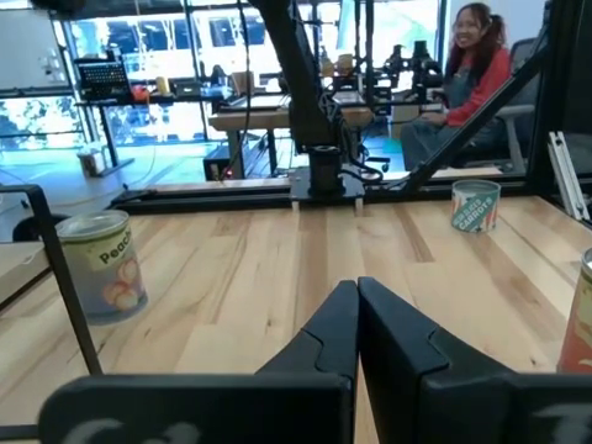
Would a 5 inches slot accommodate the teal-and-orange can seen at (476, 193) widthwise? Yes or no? Yes.
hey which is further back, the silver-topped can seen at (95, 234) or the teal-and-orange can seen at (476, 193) The teal-and-orange can.
